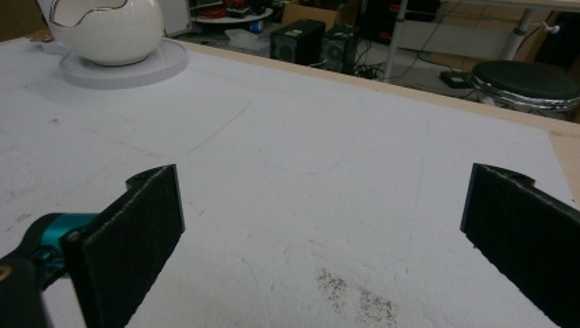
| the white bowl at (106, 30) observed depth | 35 centimeters |
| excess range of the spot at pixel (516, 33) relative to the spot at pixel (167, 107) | 113 centimeters |
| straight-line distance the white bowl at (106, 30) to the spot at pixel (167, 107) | 12 centimeters |
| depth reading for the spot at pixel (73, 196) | 23 centimeters |
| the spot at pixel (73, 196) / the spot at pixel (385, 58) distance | 255 centimeters |
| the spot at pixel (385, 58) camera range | 243 centimeters |
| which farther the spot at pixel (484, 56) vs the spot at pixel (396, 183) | The spot at pixel (484, 56) |
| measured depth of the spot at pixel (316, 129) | 32 centimeters |
